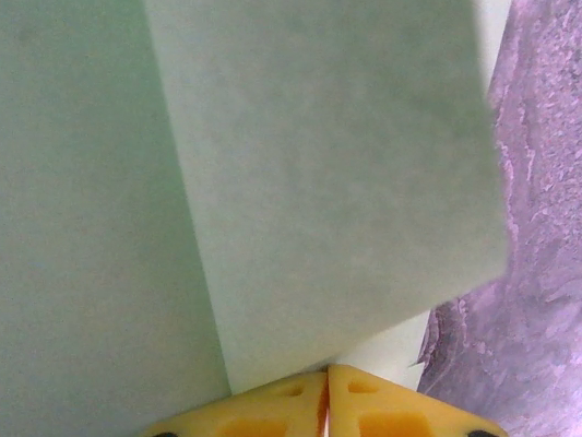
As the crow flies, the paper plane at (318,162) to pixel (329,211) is 0.4 in.
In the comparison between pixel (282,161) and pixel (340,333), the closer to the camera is pixel (282,161).
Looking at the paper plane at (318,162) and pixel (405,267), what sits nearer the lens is the paper plane at (318,162).
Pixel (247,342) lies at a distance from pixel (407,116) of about 1.9 in.
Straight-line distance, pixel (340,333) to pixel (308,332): 0.3 in.
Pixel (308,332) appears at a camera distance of 3.2 in.
